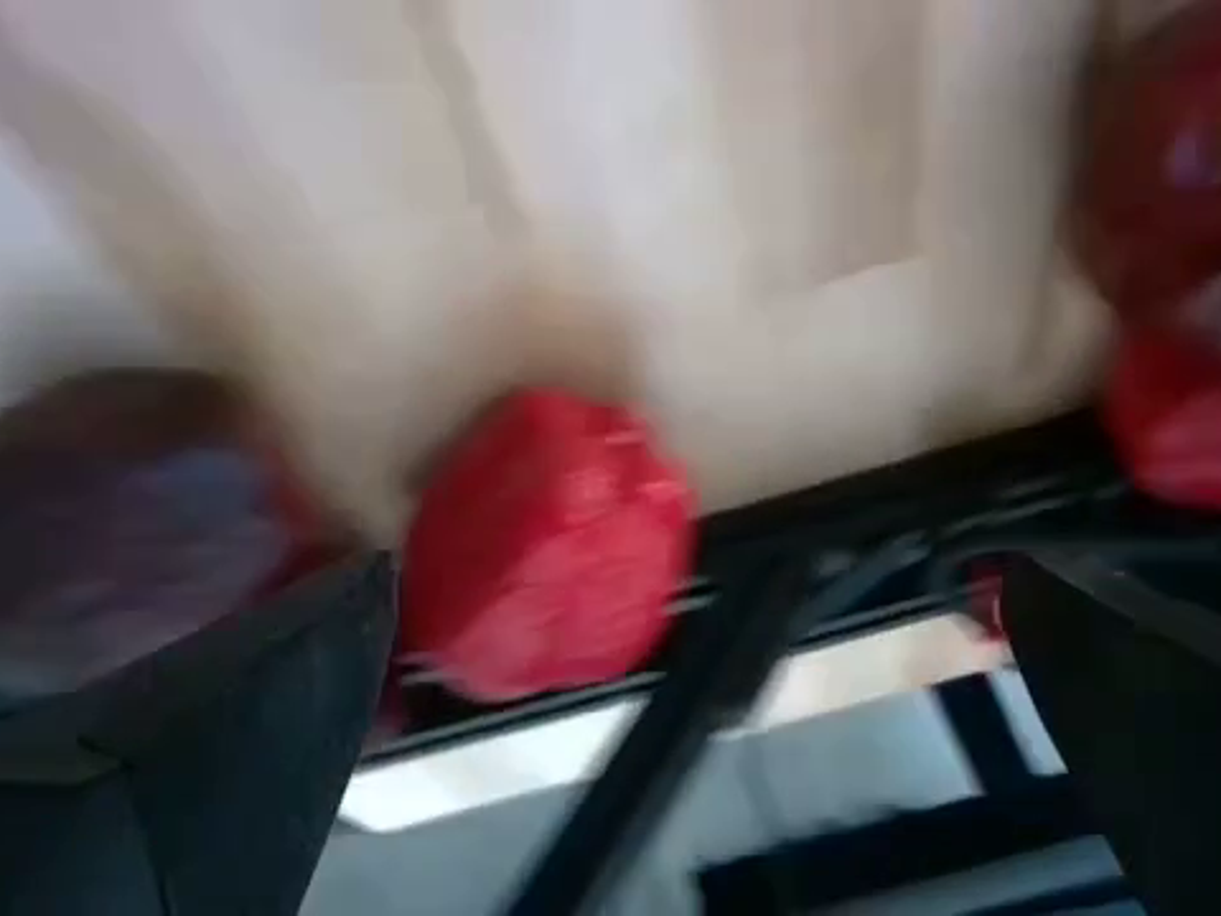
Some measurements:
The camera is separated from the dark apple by 17.5 centimetres.
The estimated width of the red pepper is 7.4 centimetres.
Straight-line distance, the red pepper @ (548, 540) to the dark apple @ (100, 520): 9.7 centimetres.
